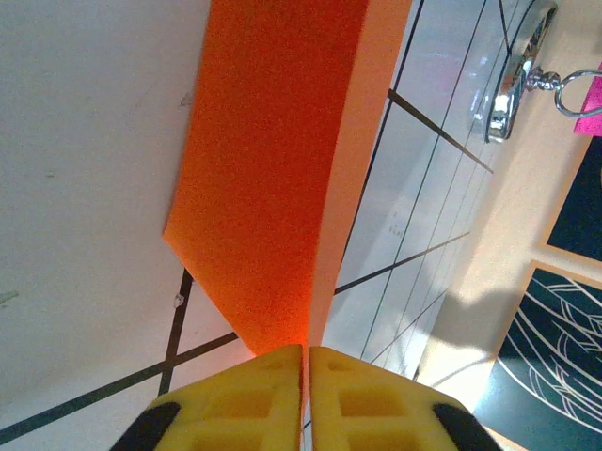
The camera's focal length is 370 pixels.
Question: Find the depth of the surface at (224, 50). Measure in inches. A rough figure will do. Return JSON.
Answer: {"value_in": 3}

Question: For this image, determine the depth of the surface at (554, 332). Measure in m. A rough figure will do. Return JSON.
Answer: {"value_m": 0.62}

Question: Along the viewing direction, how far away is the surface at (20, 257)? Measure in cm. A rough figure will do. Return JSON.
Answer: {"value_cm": 6}

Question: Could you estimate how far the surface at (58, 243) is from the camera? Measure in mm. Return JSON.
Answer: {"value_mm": 69}

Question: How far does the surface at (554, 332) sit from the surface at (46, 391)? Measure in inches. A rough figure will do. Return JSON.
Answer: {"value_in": 29}

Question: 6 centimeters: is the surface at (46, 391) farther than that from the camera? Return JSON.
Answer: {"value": true}

